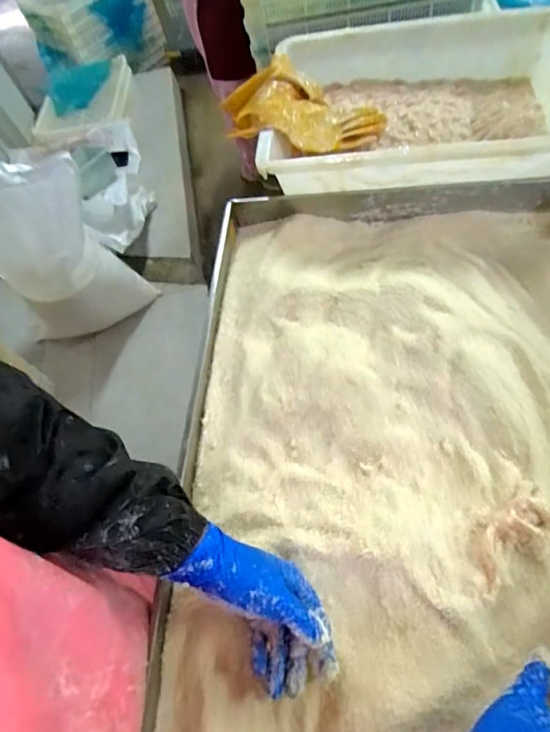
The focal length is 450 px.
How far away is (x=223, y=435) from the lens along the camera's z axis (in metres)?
0.570

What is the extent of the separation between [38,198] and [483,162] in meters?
1.100

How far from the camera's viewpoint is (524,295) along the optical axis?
62.4 cm

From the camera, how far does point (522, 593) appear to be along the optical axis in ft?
1.522

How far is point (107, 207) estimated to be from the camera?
5.330 feet

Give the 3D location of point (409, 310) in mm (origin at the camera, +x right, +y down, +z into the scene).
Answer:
(185, -78, 609)

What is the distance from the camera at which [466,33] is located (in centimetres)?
77.6

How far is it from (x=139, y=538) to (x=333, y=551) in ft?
0.658

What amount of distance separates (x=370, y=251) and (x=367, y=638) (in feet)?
1.687

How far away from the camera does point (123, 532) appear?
399 mm

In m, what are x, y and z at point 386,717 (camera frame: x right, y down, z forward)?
(0.100, 0.307, 0.427)

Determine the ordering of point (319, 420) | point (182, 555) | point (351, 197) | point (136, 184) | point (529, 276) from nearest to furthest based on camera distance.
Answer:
point (182, 555) → point (319, 420) → point (529, 276) → point (351, 197) → point (136, 184)

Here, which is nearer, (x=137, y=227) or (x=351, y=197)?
(x=351, y=197)

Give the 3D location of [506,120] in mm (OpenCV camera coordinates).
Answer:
(407, -434, 739)

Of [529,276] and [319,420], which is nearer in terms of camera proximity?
[319,420]

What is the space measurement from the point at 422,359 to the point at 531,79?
65.5cm

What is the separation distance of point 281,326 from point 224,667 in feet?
1.263

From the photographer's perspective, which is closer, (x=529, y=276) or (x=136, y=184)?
(x=529, y=276)

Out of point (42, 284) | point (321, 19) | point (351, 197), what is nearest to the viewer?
point (351, 197)

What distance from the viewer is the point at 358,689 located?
0.447 meters

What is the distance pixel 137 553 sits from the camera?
16.15 inches

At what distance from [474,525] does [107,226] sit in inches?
62.24

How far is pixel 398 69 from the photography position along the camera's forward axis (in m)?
0.840
